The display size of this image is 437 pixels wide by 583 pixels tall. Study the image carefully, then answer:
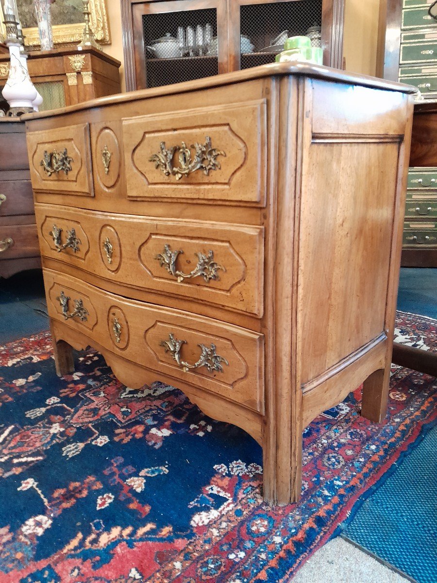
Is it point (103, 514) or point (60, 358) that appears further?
point (60, 358)

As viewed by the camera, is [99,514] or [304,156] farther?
[99,514]

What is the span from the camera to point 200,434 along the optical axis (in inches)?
54.1

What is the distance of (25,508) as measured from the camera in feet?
3.61

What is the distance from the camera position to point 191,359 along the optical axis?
3.76ft

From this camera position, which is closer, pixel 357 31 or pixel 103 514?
pixel 103 514

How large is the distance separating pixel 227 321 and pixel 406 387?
0.93 m

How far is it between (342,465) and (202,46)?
130 inches

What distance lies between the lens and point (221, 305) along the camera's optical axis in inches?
40.6

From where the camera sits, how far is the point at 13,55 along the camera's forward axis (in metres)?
2.24

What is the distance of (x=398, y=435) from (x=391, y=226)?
623 mm

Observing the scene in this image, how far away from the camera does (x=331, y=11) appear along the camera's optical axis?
3.15m

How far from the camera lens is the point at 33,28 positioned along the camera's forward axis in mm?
3689

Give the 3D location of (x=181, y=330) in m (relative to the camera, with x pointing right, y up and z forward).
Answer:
(-0.09, -0.10, 1.14)

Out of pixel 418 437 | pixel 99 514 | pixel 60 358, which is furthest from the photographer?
pixel 60 358

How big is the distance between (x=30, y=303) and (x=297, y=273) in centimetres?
225

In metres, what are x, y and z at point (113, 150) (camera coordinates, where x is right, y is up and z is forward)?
(-0.28, 0.37, 1.18)

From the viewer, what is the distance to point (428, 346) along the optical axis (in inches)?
75.7

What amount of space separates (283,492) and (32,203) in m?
2.16

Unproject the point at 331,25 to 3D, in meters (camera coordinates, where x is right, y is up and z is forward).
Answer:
(0.80, 1.88, 3.17)

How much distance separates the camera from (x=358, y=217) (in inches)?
42.8

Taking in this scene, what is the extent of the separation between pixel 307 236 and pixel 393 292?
19.7 inches

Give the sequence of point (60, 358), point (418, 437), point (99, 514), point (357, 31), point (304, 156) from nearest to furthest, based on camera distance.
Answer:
1. point (304, 156)
2. point (99, 514)
3. point (418, 437)
4. point (60, 358)
5. point (357, 31)
